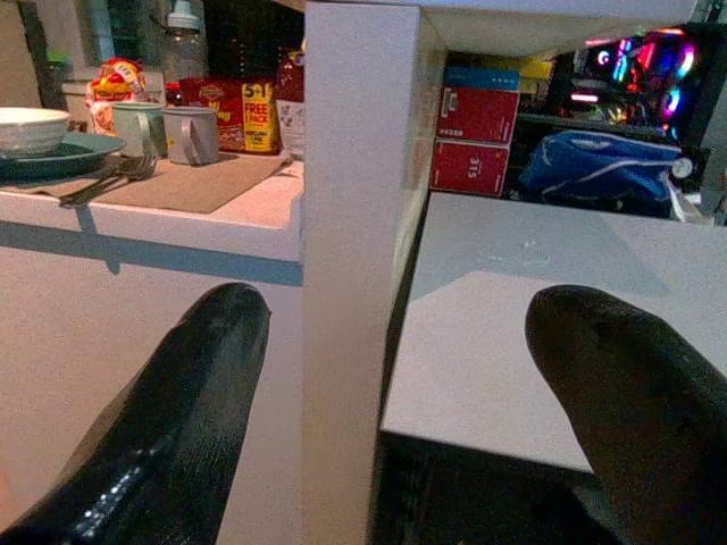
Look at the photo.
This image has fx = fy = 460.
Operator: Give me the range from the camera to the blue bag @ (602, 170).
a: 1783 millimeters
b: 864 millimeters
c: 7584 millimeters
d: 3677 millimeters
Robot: b
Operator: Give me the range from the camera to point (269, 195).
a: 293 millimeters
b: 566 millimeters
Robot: b
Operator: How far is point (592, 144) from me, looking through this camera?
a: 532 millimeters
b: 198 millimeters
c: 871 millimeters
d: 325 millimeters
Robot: c
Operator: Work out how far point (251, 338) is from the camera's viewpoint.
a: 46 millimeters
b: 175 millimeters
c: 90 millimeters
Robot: c
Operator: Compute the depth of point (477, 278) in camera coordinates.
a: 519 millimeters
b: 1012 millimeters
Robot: a
